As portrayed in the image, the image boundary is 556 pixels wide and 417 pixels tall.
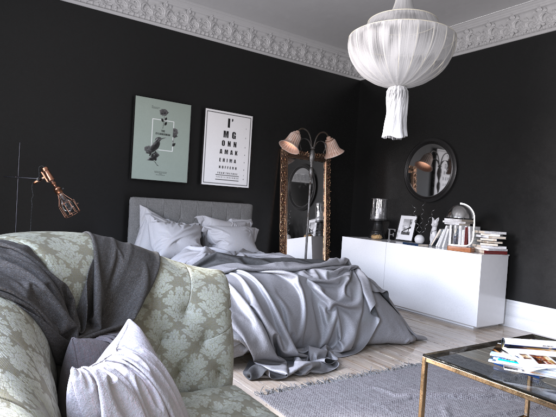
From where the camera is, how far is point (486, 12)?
609 centimetres

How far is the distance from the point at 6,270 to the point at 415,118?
663 centimetres

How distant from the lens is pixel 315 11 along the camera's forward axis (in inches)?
252

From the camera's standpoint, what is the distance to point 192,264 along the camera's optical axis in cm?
476

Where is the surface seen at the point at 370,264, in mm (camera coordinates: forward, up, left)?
(6990, -668, -1336)

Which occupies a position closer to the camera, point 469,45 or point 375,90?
point 469,45

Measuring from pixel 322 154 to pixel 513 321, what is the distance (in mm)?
3716

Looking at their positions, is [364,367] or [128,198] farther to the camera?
[128,198]

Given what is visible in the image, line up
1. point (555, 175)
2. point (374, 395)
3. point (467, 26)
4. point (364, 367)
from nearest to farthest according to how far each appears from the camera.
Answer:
point (374, 395) → point (364, 367) → point (555, 175) → point (467, 26)

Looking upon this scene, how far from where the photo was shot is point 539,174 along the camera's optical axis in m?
5.67

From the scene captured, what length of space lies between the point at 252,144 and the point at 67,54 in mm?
2662

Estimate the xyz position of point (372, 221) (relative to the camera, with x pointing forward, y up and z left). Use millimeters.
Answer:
(7897, -60, -1545)

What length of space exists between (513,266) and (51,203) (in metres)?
5.60

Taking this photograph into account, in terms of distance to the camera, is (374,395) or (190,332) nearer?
(190,332)

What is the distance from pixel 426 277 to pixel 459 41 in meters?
3.26

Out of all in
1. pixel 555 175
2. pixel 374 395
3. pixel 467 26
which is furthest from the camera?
pixel 467 26

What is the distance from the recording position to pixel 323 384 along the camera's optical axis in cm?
355

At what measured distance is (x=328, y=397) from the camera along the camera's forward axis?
10.9ft

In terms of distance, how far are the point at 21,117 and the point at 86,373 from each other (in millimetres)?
5155

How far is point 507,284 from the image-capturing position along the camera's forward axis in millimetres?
5942

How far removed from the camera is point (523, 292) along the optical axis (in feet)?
19.0

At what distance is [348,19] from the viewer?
6.59 meters

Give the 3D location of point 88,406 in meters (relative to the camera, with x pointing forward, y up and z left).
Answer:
(1.14, -0.45, 0.45)
